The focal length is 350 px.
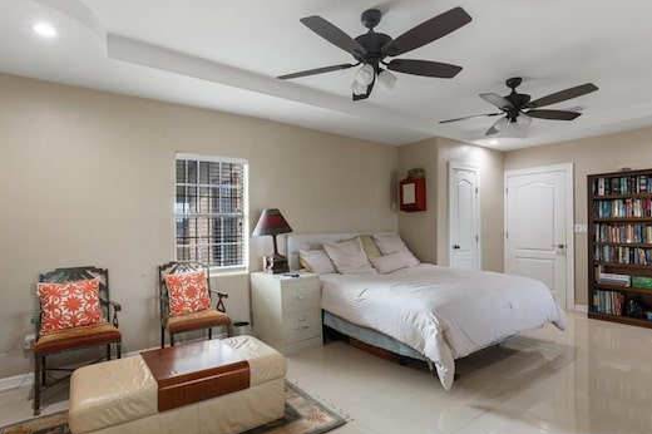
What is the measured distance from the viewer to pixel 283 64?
302cm

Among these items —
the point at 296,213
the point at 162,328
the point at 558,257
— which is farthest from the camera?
the point at 558,257

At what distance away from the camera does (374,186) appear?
5304 millimetres

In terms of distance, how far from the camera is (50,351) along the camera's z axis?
222 centimetres

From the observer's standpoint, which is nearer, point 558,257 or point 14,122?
point 14,122

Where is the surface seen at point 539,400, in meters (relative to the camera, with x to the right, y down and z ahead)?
(1.51, 1.31, 2.62)

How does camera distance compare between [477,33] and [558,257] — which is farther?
[558,257]

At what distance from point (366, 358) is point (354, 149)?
2.85m

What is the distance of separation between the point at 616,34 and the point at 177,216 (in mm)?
3946

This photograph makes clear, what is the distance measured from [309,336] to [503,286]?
1887 mm

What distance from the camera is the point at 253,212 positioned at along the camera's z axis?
13.1 feet

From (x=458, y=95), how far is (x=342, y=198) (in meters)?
1.85

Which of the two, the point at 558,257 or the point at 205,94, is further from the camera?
the point at 558,257

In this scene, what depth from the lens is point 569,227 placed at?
5410 mm

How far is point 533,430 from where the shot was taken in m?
2.24

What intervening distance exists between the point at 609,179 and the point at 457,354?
4.01 m

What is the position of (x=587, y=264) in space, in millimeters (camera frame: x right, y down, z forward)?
(3635, 666, 5228)

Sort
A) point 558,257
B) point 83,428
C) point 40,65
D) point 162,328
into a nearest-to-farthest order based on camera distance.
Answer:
point 83,428 < point 40,65 < point 162,328 < point 558,257

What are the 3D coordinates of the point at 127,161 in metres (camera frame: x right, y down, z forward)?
(-1.86, -0.52, 3.16)

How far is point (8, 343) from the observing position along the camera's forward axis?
2557 millimetres

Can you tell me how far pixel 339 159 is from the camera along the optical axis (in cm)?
487

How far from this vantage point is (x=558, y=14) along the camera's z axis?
2468 mm

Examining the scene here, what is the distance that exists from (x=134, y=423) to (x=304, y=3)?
2.58 metres
